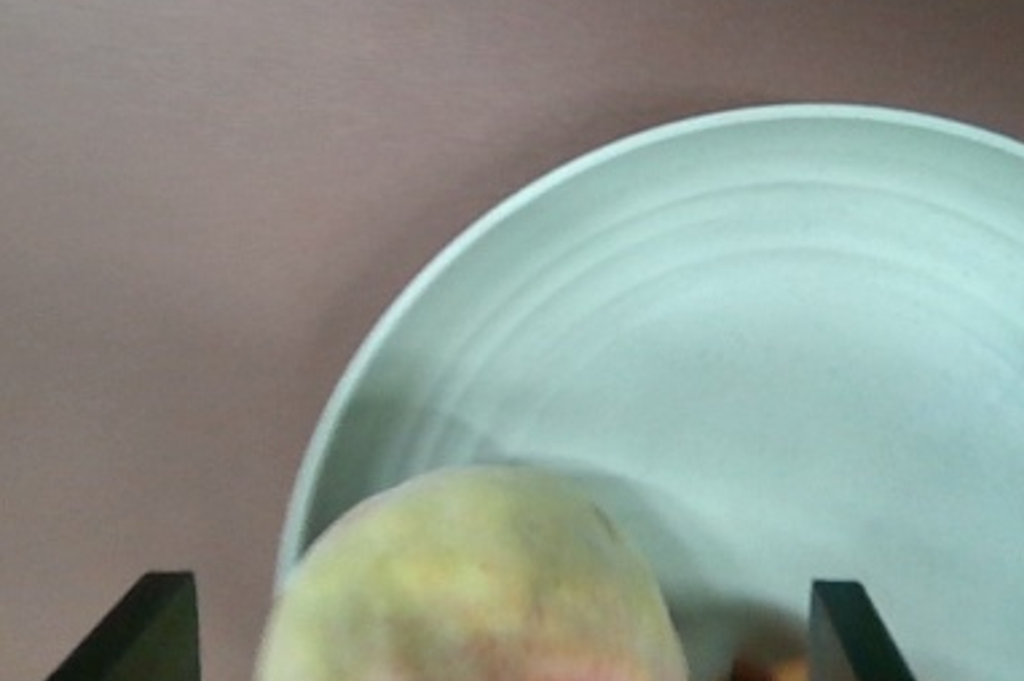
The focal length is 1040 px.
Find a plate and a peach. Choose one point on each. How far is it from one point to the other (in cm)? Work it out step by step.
Plate: at (875, 347), depth ≈ 23.9 cm
Peach: at (475, 663), depth ≈ 18.6 cm
Offset in the image plane ≈ 10.1 cm
Depth offset = 23.9 - 18.6 = 5.3 cm
Distance = sqrt(offset in the image plane^2 + depth offset^2) = sqrt(10.1^2 + 5.3^2) = 11.4 cm
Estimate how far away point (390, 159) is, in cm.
24.5
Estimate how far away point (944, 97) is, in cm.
24.1
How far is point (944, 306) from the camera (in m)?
0.237
